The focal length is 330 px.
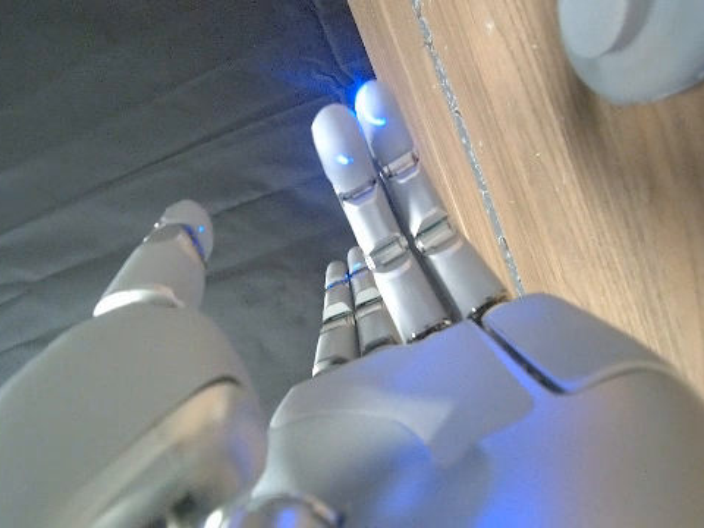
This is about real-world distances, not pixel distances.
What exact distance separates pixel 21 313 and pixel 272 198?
0.441 meters

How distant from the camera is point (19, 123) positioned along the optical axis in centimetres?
56.0

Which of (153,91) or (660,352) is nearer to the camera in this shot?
(660,352)

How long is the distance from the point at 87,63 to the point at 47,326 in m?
0.395

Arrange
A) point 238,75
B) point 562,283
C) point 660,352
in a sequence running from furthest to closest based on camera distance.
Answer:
point 238,75 > point 562,283 > point 660,352

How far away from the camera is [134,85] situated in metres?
0.555

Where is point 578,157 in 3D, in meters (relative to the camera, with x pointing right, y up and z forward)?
(0.112, 0.048, 0.156)

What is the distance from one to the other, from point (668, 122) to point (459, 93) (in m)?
0.170

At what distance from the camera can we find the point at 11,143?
0.561 metres

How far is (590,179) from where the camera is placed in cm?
15.3

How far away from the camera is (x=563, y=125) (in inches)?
6.19

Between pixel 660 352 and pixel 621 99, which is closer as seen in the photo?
pixel 621 99

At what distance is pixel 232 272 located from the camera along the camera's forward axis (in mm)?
560

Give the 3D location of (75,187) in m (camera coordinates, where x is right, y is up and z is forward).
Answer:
(-0.445, 0.114, 0.561)

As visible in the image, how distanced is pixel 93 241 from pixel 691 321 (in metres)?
0.711

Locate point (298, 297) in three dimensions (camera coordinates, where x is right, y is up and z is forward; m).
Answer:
(-0.088, -0.052, 0.560)

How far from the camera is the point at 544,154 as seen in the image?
181mm

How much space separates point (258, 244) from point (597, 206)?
488mm

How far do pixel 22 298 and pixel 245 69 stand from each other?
0.499 metres

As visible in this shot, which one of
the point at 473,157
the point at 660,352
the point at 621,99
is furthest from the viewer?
the point at 473,157

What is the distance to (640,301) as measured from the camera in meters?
0.150

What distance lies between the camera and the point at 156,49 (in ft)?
1.813

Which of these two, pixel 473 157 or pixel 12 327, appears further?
pixel 12 327
